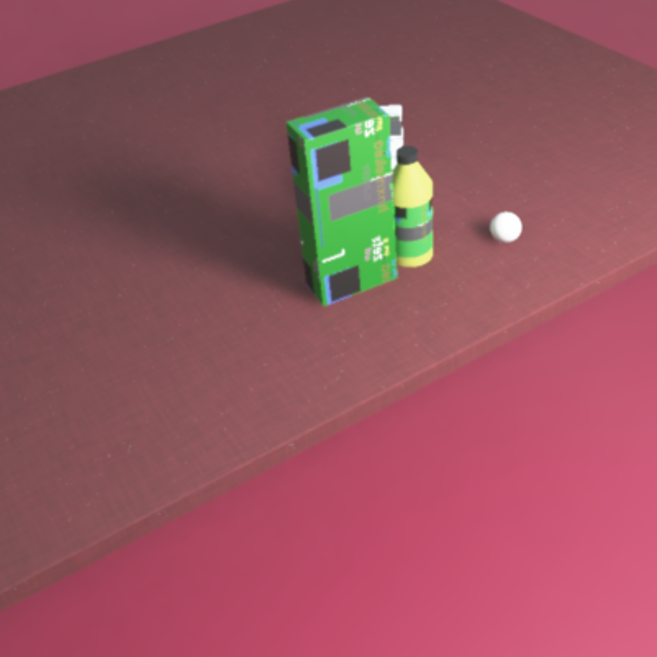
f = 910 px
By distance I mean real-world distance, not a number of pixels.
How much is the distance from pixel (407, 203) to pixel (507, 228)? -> 16.2 centimeters
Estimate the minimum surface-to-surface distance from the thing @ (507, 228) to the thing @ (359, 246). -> 15.6 centimeters
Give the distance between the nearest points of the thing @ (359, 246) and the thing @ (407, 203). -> 1.3 centimeters
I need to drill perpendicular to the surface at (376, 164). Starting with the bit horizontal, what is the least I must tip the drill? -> 0°
